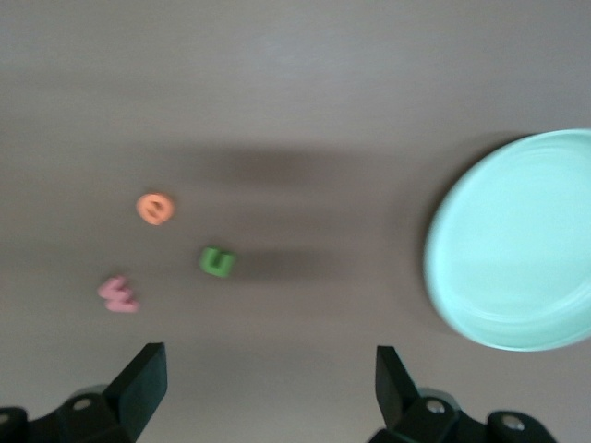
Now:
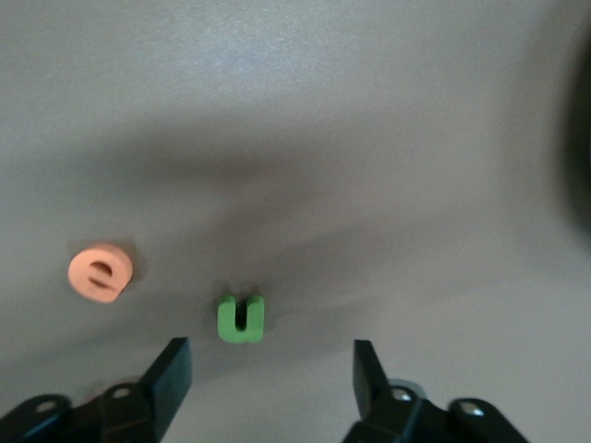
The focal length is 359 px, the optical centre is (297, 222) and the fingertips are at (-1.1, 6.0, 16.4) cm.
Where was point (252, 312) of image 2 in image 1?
[226, 260]
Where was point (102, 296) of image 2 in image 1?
[150, 220]
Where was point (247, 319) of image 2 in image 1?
[221, 262]
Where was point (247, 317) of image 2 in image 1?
[221, 261]
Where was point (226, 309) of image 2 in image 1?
[211, 252]
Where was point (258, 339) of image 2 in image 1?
[224, 275]
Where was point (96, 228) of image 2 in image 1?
[164, 185]
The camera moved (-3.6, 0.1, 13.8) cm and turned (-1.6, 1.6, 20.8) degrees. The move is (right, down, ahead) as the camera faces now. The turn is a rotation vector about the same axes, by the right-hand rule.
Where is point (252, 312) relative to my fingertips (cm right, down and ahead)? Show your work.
Match in image 1: (226, 260)
Lens distortion: small
Without the rotation = (226, 260) rotated by (1.6, -1.6, -20.8) degrees = (232, 275)
Shift in y = 275 - 312 = -37 px
Pixels from centre = 275 - 222 = 53 px
Depth = (focal length * move down - pixels from centre * move ahead) / shift = (359 * 0.1 - 53 * 13.8) / (-37) = (35.9 - 731.4) / (-37) = -695.5 / (-37) = 18.8 cm
Right of the camera = (x - centre x) * depth / focal length = (252 - 297) * 18.8 / 359 = -2.4 cm
Down from the camera = (y - centre y) * depth / focal length = (312 - 222) * 18.8 / 359 = 4.7 cm
From the fingertips = (right, down, depth) - fingertips = (-2.4, 4.7, 18.8) - (-1.1, 6.0, 16.4) = (-1.3, -1.3, 2.4) cm
Between the fingers? no
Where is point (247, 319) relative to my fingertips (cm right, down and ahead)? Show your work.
Match in image 1: (221, 262)
Lens distortion: small
Without the rotation = (221, 262) rotated by (1.6, -1.6, -20.8) degrees = (228, 278)
Shift in y = 278 - 319 = -41 px
Pixels from centre = 278 - 222 = 56 px
Depth = (focal length * move down - pixels from centre * move ahead) / shift = (359 * 0.1 - 56 * 13.8) / (-41) = (35.9 - 772.8) / (-41) = -736.9 / (-41) = 18.0 cm
Right of the camera = (x - centre x) * depth / focal length = (247 - 297) * 18.0 / 359 = -2.5 cm
Down from the camera = (y - centre y) * depth / focal length = (319 - 222) * 18.0 / 359 = 4.9 cm
From the fingertips = (right, down, depth) - fingertips = (-2.5, 4.9, 18.0) - (-1.1, 6.0, 16.4) = (-1.4, -1.1, 1.6) cm
Between the fingers? no
